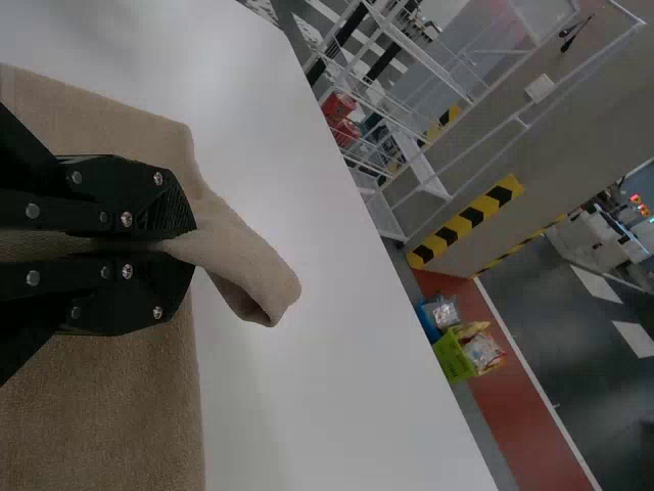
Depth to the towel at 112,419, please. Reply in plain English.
The z-distance from the camera to the towel at 112,419 is 26 cm.
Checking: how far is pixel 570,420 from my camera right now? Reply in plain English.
Relative to the camera, pixel 570,420 sits at a depth of 280 cm.
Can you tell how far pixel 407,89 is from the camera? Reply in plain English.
Measured from the camera, pixel 407,89 is 273 cm away.
